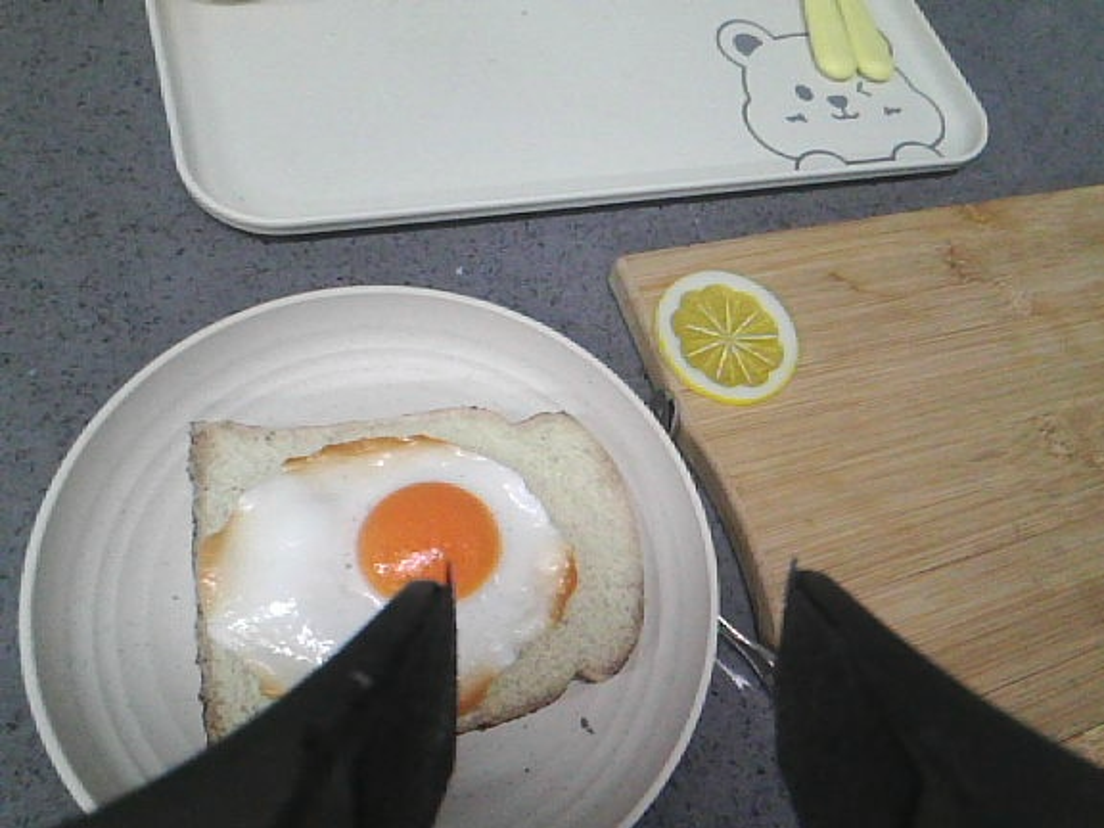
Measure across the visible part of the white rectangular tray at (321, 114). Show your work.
Physical size ≈ 38.0 cm
Edge pixels: (167, 116), (984, 116)
Apparent size = 984 − 167 = 817 px
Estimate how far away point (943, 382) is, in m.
0.383
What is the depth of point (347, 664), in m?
0.094
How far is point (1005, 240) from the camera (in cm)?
43.3
